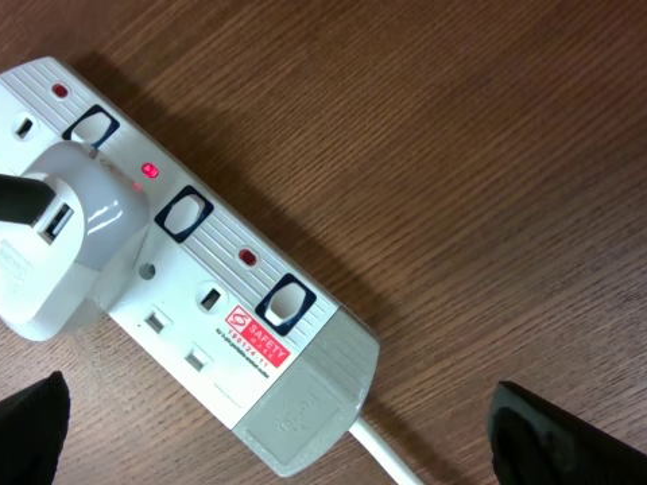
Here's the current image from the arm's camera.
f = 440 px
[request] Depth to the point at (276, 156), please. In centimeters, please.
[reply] 18.8 cm
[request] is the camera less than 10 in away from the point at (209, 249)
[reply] yes
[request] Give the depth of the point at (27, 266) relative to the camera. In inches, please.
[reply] 5.3 in
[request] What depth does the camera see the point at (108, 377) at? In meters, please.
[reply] 0.197 m
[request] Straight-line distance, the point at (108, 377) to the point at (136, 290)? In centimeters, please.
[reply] 6.1 cm
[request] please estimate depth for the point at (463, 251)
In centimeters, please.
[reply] 18.3 cm
